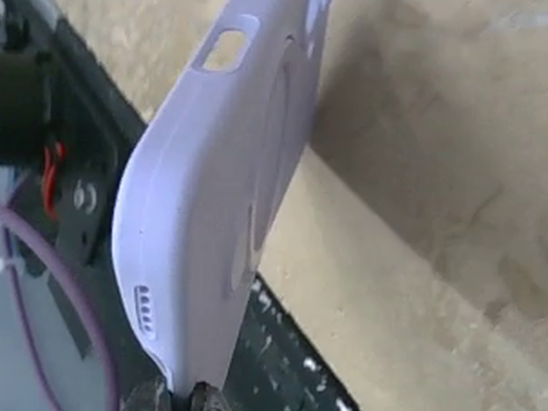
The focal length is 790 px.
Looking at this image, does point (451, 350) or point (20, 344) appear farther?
point (20, 344)

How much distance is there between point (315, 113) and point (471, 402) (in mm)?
107

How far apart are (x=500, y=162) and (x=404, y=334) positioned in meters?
0.06

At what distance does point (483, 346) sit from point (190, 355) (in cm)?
10.4

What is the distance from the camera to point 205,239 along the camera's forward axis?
0.432 ft

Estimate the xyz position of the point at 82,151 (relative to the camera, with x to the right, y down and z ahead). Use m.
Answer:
(-0.098, -0.027, 0.397)

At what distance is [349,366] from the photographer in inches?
9.80

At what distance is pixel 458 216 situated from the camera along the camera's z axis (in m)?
0.22

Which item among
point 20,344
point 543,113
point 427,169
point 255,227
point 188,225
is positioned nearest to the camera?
point 188,225

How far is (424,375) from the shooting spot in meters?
0.23

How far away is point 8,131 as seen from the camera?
0.41 meters

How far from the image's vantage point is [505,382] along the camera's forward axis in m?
0.20

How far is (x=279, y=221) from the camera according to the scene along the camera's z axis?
28.1cm

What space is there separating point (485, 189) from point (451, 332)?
0.129 feet

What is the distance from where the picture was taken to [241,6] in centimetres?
17.0

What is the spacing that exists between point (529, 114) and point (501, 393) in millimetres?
70

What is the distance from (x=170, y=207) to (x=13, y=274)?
396mm

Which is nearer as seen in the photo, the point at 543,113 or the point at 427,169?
the point at 543,113

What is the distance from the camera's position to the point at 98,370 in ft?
1.27

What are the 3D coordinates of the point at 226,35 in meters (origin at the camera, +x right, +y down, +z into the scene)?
(-0.010, -0.033, 0.161)

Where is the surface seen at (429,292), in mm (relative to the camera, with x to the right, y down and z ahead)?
(43, 25, 225)

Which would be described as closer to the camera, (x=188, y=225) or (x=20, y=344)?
(x=188, y=225)

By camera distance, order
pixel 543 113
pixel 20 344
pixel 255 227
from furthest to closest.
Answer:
pixel 20 344, pixel 543 113, pixel 255 227
